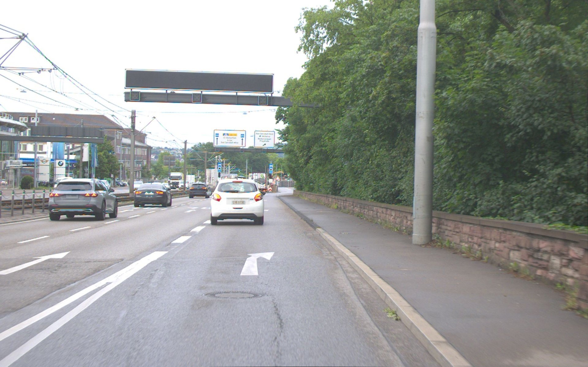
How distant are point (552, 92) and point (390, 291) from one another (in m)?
7.59

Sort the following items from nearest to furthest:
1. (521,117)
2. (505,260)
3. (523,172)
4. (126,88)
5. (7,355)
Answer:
(7,355) → (505,260) → (521,117) → (523,172) → (126,88)

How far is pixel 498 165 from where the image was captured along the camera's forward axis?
66.2ft

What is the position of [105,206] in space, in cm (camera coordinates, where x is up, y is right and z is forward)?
(-78, -644, 3583)

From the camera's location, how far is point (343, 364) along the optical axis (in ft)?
27.0

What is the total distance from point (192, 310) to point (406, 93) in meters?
15.3

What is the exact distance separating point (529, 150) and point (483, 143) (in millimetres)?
882

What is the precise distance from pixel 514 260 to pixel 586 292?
4.01 meters

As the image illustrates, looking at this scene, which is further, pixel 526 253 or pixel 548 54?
pixel 548 54

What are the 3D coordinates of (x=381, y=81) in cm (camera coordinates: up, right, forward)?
(287, 246, 2967)

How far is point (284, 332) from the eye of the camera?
968 centimetres

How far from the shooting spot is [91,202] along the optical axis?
35.2m

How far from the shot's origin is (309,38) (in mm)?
41214

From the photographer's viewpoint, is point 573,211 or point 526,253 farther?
point 573,211

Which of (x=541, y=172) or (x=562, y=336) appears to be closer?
(x=562, y=336)

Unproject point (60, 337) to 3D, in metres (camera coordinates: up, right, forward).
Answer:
(-1.34, -2.04, 9.17)

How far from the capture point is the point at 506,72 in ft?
64.9

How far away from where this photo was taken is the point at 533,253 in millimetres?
14100

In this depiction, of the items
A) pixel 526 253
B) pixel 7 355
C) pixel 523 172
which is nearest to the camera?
pixel 7 355

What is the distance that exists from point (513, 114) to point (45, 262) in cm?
890

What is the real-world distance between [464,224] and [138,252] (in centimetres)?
599

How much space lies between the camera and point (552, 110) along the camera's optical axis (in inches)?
725

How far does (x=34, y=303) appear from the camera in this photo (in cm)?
1143
